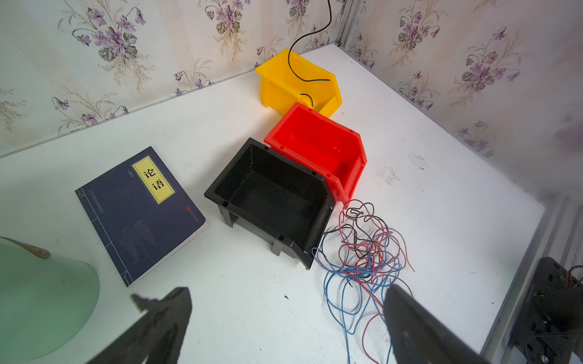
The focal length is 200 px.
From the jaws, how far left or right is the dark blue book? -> left: 236mm
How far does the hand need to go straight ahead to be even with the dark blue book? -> about 207mm
